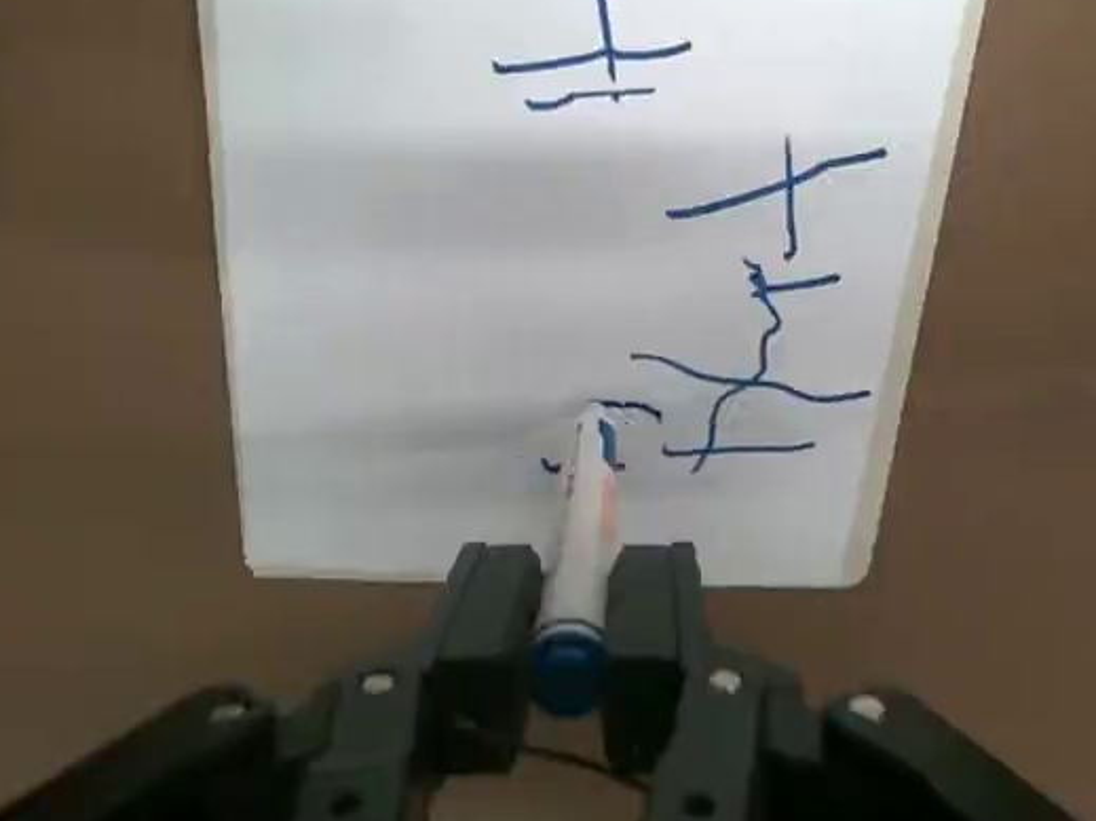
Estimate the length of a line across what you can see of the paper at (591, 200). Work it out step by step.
True size ≈ 22.0 cm
Endpoints: (216, 200), (940, 200)
Size in the image = 940 - 216 = 724 px
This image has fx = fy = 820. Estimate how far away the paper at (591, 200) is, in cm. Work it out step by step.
Distance from the camera = focal length * true size / size in the image = 820 * 22.0 / 724 = 24.9 cm
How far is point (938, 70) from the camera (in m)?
0.24
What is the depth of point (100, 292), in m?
0.25
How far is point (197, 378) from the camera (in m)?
0.26
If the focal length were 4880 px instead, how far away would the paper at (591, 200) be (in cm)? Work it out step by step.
Distance from the camera = focal length * true size / size in the image = 4880 * 22.0 / 724 = 148.3 cm
